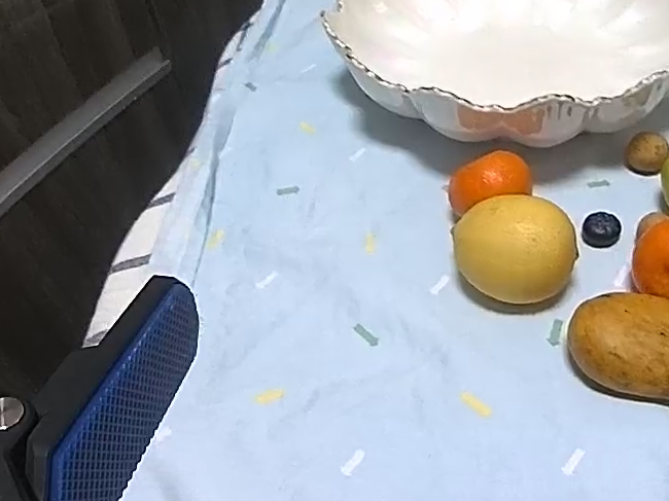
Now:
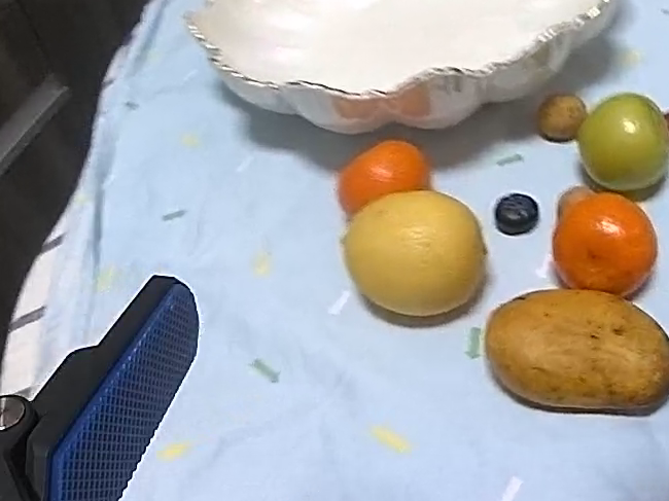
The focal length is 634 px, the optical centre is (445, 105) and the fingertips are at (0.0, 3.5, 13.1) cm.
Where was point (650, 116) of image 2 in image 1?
out of view
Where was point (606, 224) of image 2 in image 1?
out of view
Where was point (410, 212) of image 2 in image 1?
[520, 211]
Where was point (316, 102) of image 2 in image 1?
[443, 108]
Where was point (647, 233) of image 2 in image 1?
out of view
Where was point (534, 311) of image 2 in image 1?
[616, 307]
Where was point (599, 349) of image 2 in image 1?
[666, 345]
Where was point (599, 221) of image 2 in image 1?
out of view
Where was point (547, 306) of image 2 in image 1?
[627, 305]
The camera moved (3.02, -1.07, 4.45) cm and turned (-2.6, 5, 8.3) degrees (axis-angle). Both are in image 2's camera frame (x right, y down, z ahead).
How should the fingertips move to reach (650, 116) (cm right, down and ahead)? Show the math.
In image 1: out of view, so can't triangulate
Depth ≈ 28.9 cm
Right of the camera ≈ 9.7 cm
Down from the camera ≈ 0.5 cm
From the fingertips = (right, down, depth) - fingertips = (9.7, 0.5, 28.9) - (0.0, 3.5, 13.1) = (9.7, -3.0, 15.8) cm
Between the fingers? no
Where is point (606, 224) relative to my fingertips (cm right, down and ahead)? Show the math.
In image 1: out of view, so can't triangulate
Depth ≈ 24.8 cm
Right of the camera ≈ 6.6 cm
Down from the camera ≈ 4.8 cm
From the fingertips = (right, down, depth) - fingertips = (6.6, 4.8, 24.8) - (0.0, 3.5, 13.1) = (6.6, 1.3, 11.7) cm
Between the fingers? no
